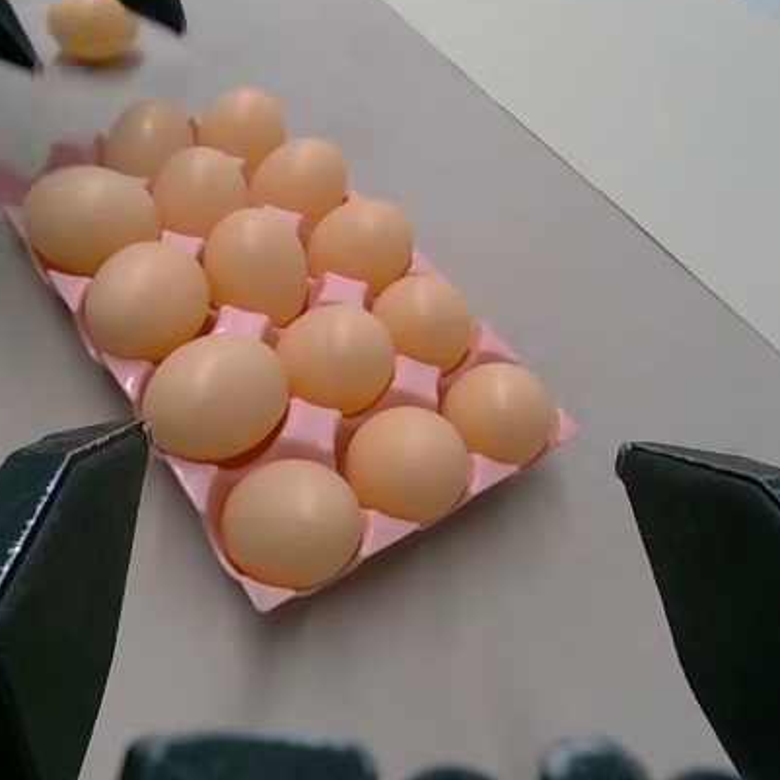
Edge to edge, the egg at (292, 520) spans 0.041 m.
